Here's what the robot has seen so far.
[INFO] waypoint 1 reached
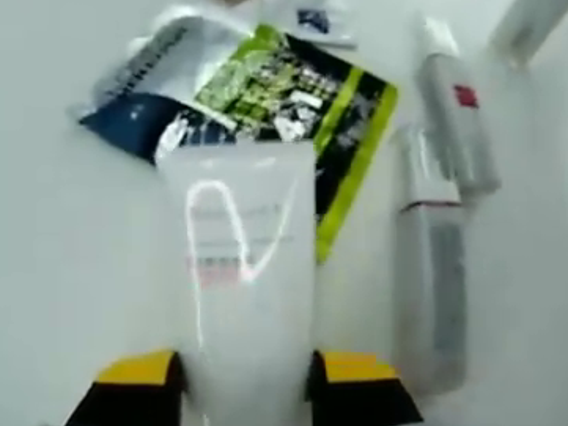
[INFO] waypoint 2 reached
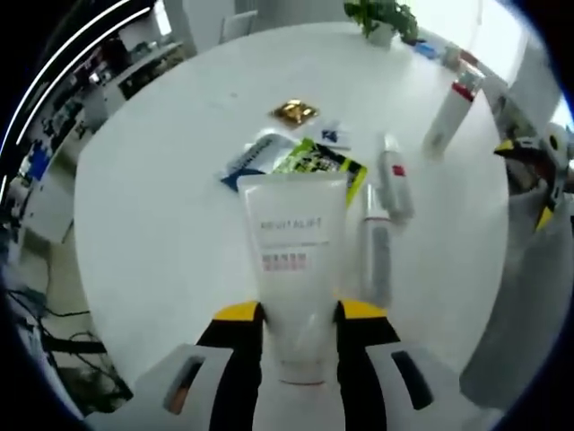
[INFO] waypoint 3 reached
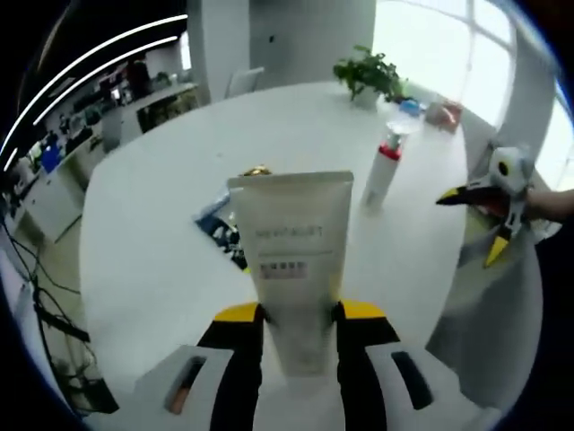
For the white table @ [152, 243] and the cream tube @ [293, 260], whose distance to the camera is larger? white table
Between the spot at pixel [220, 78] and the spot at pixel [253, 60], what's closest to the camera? spot at pixel [220, 78]
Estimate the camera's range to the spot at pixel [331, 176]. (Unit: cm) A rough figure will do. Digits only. 9
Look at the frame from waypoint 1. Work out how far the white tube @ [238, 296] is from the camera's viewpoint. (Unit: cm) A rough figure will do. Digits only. 11
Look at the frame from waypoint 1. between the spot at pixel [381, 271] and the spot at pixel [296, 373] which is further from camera spot at pixel [381, 271]
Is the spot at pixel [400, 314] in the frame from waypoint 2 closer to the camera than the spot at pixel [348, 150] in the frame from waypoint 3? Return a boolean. true
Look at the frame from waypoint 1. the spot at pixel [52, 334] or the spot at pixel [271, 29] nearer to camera spot at pixel [52, 334]
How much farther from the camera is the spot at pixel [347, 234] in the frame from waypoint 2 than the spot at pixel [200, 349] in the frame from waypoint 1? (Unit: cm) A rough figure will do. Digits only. 9
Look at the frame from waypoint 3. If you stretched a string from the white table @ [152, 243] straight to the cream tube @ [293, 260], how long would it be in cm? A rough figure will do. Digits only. 33
